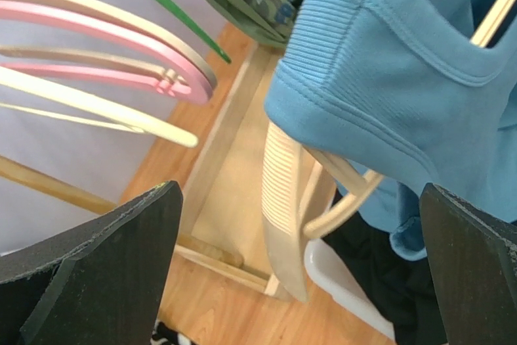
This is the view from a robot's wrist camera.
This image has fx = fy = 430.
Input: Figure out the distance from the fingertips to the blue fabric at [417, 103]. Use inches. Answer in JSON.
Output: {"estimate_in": 2.8}
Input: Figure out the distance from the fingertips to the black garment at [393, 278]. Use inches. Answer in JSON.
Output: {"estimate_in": 13.0}
